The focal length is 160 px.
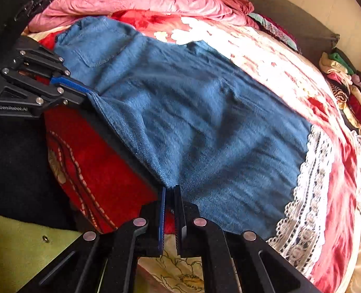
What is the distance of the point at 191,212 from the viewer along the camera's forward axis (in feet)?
0.275

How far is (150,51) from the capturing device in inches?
8.35

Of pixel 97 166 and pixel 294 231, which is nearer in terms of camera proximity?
pixel 294 231

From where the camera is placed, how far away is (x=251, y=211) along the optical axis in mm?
116

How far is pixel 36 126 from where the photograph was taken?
0.175m

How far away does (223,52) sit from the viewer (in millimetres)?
287

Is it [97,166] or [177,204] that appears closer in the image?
[177,204]

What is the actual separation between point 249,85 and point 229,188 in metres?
0.154

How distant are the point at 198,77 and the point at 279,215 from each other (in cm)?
17.7

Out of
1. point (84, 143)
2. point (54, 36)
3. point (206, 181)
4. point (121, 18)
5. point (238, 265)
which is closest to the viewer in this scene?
point (238, 265)

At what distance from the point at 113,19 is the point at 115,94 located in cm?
22.3

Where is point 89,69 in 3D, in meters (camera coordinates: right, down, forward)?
(-0.122, -0.107, 0.176)

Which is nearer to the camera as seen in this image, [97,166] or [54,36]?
[97,166]

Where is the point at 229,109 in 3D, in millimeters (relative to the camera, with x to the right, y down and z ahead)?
(53, -40, 167)

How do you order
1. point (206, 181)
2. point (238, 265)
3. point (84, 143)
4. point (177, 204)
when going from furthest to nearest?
point (84, 143)
point (206, 181)
point (177, 204)
point (238, 265)

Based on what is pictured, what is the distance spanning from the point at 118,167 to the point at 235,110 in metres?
0.134

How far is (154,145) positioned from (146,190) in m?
0.040

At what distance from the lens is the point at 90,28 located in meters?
0.204

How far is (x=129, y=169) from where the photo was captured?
0.136 meters

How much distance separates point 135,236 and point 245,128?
13.7 centimetres

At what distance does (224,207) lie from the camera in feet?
0.386

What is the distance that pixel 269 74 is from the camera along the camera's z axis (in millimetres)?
296

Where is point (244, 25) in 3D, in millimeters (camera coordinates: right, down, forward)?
(525, -955, 929)
